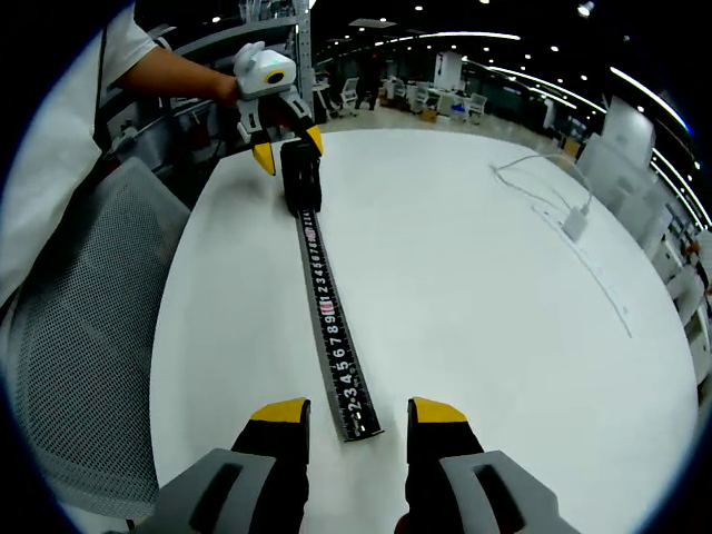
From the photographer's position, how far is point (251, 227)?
266 mm

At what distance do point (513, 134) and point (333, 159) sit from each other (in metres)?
4.678

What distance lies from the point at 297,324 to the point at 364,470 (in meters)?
0.124

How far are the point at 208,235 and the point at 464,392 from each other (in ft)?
1.122

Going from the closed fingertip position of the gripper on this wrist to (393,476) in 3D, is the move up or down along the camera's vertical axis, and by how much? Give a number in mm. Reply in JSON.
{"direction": "down", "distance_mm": 67}

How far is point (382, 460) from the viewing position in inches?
4.86

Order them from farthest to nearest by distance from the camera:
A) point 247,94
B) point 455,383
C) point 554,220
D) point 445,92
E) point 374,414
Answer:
point 445,92
point 554,220
point 247,94
point 455,383
point 374,414

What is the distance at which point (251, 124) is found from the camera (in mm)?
263

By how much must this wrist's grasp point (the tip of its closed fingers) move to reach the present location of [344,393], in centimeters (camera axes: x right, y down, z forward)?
(-1.4, 1.2, 1.9)

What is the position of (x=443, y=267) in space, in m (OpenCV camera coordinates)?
(0.086, -0.015, 0.228)

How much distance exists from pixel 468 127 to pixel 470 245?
13.344ft

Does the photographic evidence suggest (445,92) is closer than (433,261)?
No

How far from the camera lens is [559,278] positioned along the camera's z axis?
226 millimetres

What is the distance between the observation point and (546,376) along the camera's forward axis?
15.3 centimetres

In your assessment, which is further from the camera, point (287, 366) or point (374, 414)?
point (287, 366)

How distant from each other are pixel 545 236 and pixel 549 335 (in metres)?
0.187

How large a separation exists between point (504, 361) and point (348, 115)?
13.700 feet

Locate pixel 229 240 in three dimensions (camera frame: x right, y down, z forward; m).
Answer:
(-0.154, -0.049, 0.250)

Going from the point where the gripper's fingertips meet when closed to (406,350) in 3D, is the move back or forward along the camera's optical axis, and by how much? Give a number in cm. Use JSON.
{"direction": "forward", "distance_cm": 4.9}

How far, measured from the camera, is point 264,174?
38.4 cm

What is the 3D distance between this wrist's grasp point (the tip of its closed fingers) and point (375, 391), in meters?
0.034

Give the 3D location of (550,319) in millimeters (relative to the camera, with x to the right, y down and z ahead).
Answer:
(205, 40, 189)

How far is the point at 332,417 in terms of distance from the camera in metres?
0.142

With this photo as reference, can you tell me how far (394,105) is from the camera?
11.452 feet

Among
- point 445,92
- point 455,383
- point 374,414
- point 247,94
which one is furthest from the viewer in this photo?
point 445,92

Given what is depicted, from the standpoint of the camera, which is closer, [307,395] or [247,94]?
[307,395]

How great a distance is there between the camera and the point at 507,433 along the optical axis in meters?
0.128
